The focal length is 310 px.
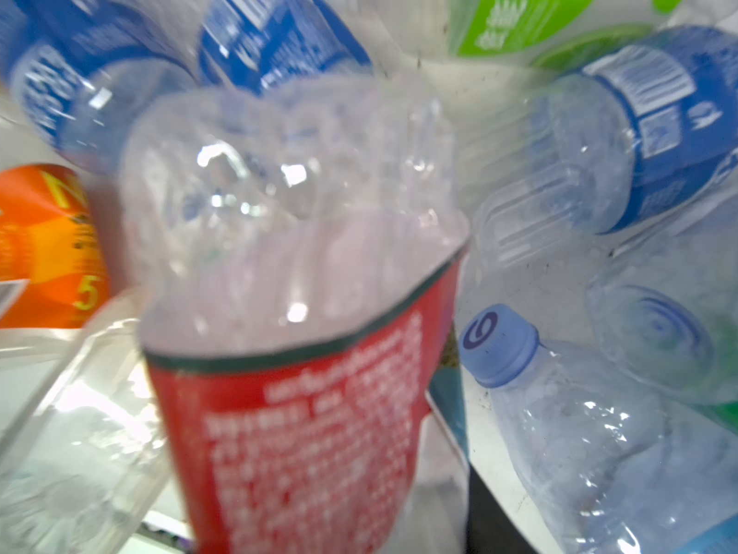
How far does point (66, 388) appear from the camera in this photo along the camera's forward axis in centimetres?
11.5

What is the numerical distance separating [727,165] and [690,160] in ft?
0.06

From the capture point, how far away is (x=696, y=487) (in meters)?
0.13

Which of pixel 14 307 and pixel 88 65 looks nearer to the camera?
pixel 88 65

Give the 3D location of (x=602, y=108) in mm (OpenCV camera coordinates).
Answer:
(79, -53, 107)

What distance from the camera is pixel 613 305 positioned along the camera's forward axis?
131 millimetres

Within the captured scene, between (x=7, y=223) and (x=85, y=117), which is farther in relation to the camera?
(x=7, y=223)

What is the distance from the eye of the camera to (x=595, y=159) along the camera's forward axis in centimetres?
11.2

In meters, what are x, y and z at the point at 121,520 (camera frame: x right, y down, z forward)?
(-0.097, 0.089, 0.120)

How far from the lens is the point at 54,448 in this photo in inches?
4.53

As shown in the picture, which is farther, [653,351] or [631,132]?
[653,351]

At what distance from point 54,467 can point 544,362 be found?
7.69 inches

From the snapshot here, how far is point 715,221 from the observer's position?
0.422 ft

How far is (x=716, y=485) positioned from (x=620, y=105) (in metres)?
0.14

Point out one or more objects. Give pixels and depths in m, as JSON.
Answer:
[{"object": "red-label bottle", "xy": [303, 432], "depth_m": 0.056}]

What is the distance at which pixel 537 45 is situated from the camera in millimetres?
137

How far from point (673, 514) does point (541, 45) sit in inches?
7.35

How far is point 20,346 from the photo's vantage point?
0.419ft
